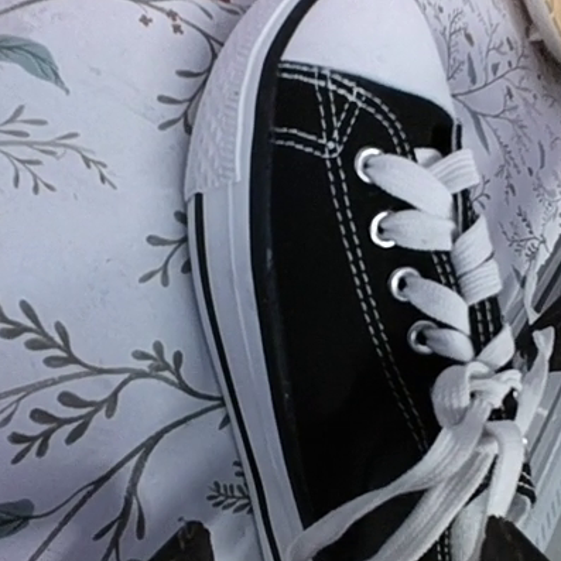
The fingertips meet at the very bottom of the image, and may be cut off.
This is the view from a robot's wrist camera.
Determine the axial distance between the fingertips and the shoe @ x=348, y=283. Something like 0.048 m.
